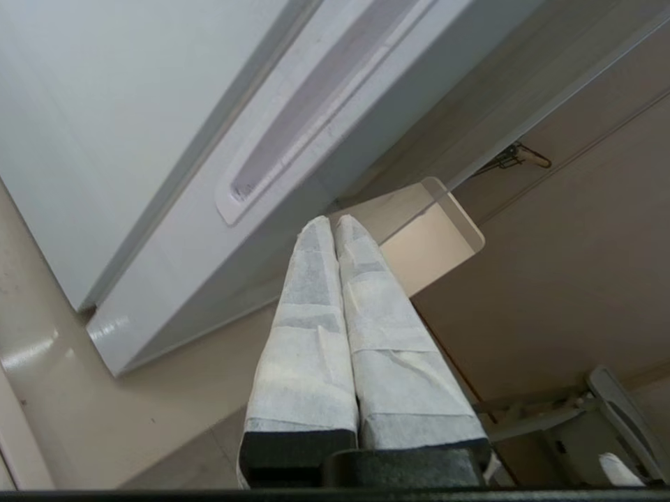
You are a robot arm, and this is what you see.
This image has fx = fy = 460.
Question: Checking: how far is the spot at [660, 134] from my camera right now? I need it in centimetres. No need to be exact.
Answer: 170

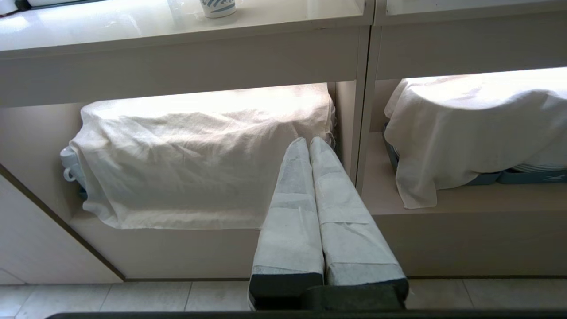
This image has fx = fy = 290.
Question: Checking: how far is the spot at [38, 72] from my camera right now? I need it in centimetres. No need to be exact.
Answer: 49

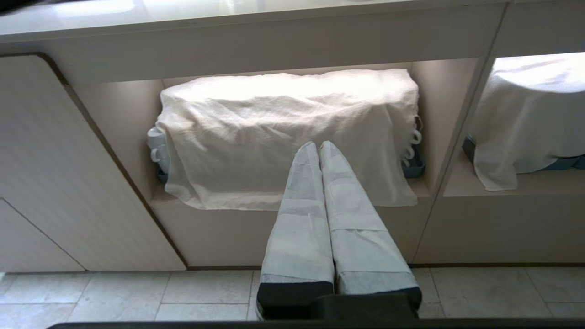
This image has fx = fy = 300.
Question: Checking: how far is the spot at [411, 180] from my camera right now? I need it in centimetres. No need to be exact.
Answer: 85

